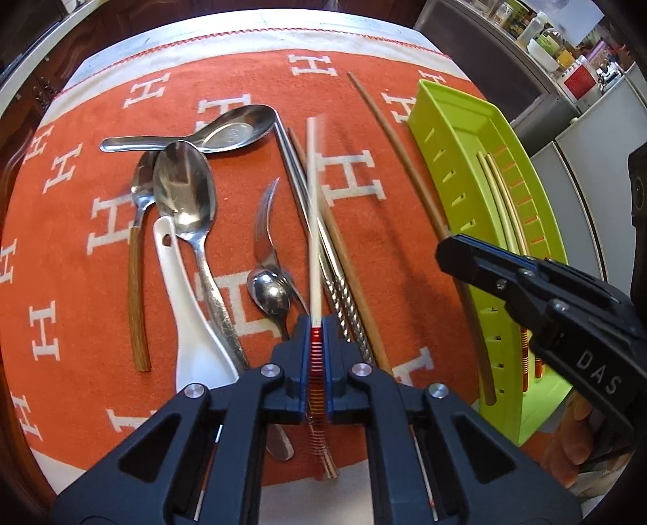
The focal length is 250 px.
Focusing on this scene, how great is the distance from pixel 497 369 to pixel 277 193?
19.7 cm

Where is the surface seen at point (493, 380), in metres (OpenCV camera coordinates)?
(0.128, 0.092, 0.129)

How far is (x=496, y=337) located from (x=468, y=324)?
27 millimetres

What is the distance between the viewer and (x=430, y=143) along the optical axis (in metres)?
0.18

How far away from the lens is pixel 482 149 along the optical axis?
217mm

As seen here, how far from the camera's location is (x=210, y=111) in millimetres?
168

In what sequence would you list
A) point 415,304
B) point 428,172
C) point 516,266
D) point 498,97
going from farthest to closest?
point 498,97 → point 428,172 → point 415,304 → point 516,266

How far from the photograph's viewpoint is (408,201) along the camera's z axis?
0.17 metres

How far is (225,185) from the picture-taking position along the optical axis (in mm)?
152

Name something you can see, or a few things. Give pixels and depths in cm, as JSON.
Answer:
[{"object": "fork", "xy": [265, 226], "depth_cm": 14.8}, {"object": "white ceramic spoon", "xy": [190, 315], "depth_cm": 11.7}]

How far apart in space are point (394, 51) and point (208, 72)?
0.837 ft

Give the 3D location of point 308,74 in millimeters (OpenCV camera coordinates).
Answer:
(-8, -177, 200)

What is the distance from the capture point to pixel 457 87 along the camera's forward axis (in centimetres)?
26.0

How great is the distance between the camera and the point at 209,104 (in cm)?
17.0

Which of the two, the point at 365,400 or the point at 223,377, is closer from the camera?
the point at 365,400

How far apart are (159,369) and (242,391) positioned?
8.6 centimetres

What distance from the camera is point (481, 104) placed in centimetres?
18.2

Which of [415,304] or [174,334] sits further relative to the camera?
[415,304]
